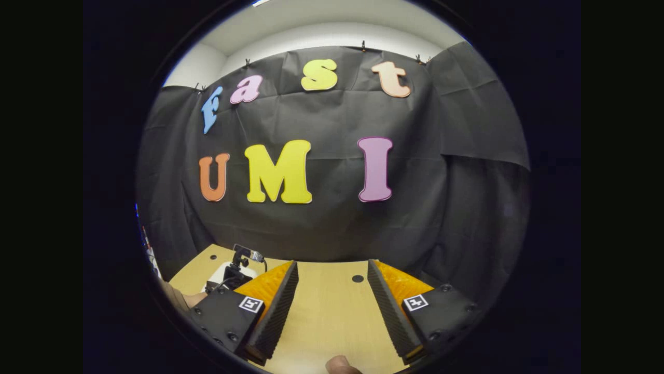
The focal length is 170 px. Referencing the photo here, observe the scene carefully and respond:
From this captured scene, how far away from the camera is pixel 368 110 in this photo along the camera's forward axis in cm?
65.9

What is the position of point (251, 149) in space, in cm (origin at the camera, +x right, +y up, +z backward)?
(-38.0, 29.5, -74.0)

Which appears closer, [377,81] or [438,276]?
[377,81]

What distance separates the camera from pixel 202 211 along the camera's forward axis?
2.904ft

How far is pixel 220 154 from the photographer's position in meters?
0.780

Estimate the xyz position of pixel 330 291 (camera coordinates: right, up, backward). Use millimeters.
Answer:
(8, -418, -619)

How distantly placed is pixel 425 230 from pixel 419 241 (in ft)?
0.231

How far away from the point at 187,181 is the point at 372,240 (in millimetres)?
1239

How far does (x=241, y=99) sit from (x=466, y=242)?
1.501 m

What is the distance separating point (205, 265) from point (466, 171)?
1514 millimetres

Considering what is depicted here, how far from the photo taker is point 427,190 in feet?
2.472

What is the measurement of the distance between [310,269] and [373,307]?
374mm

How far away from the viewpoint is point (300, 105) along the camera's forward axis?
0.670m

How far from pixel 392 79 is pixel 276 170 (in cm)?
80.6

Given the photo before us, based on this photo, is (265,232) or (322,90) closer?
(322,90)

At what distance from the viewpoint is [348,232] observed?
796 mm

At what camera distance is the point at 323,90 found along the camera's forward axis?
64.2 cm

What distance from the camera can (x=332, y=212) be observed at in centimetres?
76.7

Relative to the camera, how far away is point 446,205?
79.2 cm

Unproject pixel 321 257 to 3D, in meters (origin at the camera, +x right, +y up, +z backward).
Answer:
(-0.036, -0.327, -0.852)
